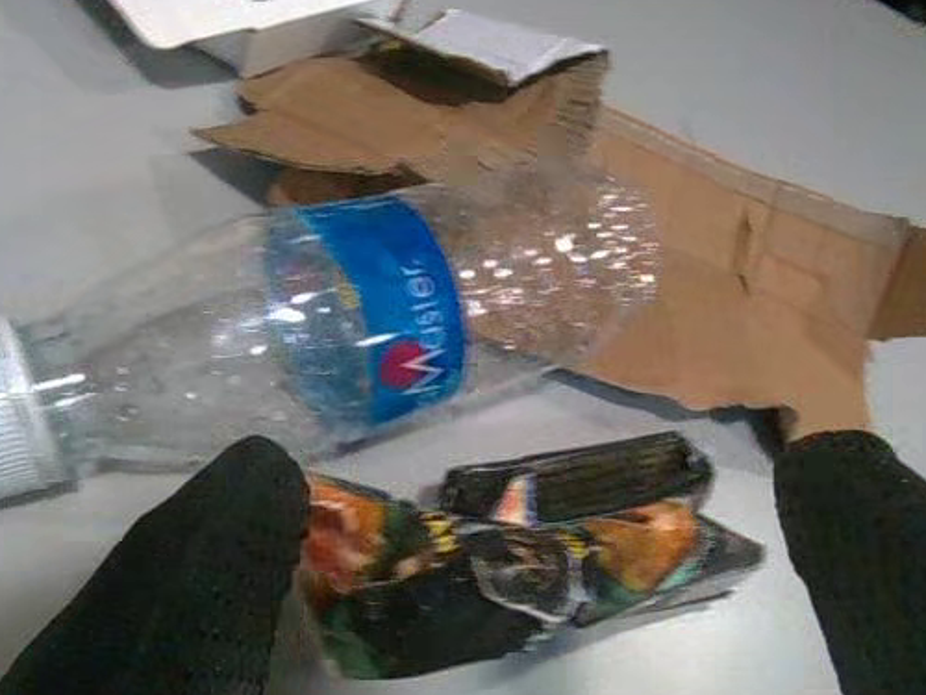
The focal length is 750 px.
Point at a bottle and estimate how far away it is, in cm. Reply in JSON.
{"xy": [306, 325], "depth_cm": 14.7}
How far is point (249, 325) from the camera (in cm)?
14.5
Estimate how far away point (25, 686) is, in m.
0.060
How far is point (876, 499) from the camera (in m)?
0.081
